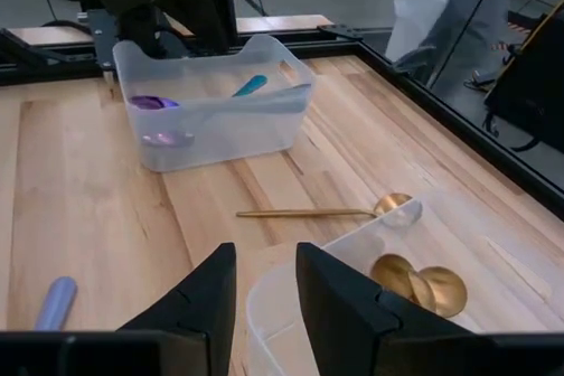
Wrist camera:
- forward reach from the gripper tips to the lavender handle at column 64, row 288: 13 cm.
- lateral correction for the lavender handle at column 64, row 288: Left.
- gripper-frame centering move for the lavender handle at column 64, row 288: Left: 14 cm and down: 11 cm.
